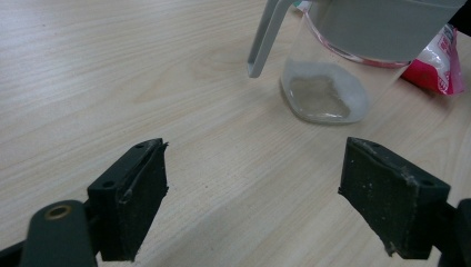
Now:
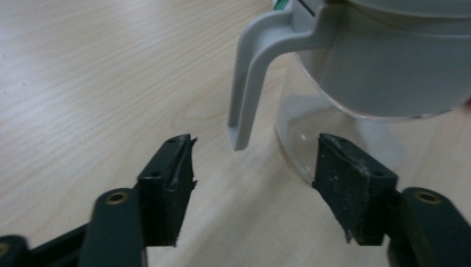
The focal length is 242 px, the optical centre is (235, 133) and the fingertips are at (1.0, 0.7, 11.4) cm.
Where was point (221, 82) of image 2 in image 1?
[242, 42]
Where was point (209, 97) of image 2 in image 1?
[231, 50]
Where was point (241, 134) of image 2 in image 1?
[256, 68]
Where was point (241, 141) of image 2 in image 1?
[255, 72]
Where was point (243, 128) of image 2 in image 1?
[258, 64]
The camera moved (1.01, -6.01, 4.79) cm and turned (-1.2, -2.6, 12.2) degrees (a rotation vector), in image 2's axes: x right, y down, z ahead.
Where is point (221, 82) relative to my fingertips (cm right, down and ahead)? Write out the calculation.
Same point in image 1: (242, 42)
Lens distortion: small
Corrected for the turn = (242, 42) rotated by (1.2, 2.6, -12.2) degrees = (233, 36)
Shift in y = 36 - 82 = -46 px
Pixels from centre = 36 - 133 = -97 px
Depth = (focal length · move down - pixels from centre · move ahead) / shift = (242 · (-6.01) - (-97) · 4.79) / (-46) = (-1454.42 - (-464.63)) / (-46) = -989.79 / (-46) = 21.5 cm
Right of the camera = (x - centre x) · depth / focal length = (221 - 235) · 21.5 / 242 = -1.2 cm
Down from the camera = (y - centre y) · depth / focal length = (82 - 133) · 21.5 / 242 = -4.5 cm
Offset = (right, down, depth) - fingertips = (-1.2, -4.5, 21.5) - (1.0, 0.7, 11.4) = (-2.2, -5.2, 10.1) cm
Between the fingers? no
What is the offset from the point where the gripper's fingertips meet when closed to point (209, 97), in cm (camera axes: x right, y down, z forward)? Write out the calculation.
Same point in image 1: (231, 50)
Lens distortion: small
Corrected for the turn = (231, 50) rotated by (1.2, 2.6, -12.2) degrees = (224, 46)
Shift in y = 46 - 97 = -51 px
Pixels from centre = 46 - 133 = -87 px
Depth = (focal length · move down - pixels from centre · move ahead) / shift = (242 · (-6.01) - (-87) · 4.79) / (-51) = (-1454.42 - (-416.73)) / (-51) = -1037.69 / (-51) = 20.3 cm
Right of the camera = (x - centre x) · depth / focal length = (209 - 235) · 20.3 / 242 = -2.2 cm
Down from the camera = (y - centre y) · depth / focal length = (97 - 133) · 20.3 / 242 = -3.0 cm
Offset = (right, down, depth) - fingertips = (-2.2, -3.0, 20.3) - (1.0, 0.7, 11.4) = (-3.2, -3.7, 8.9) cm
Between the fingers? no
